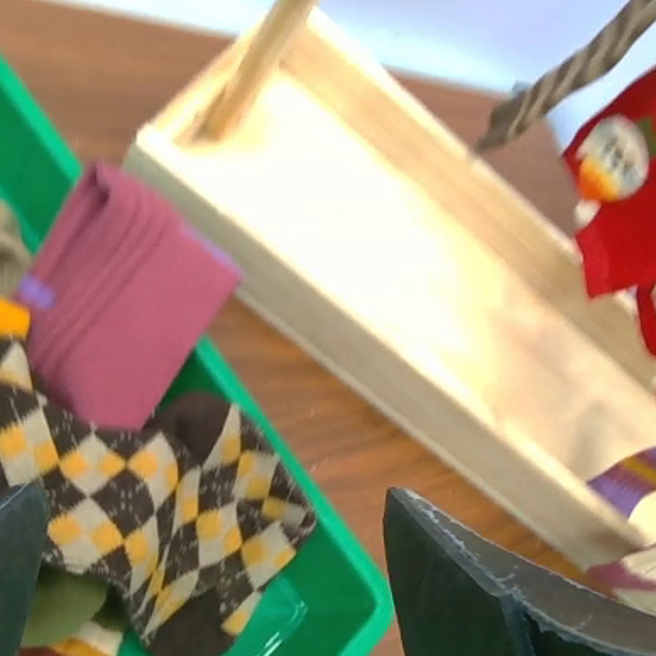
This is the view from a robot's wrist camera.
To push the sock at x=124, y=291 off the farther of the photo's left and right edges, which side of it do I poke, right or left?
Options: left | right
left
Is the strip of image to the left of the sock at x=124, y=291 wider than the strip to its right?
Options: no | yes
no
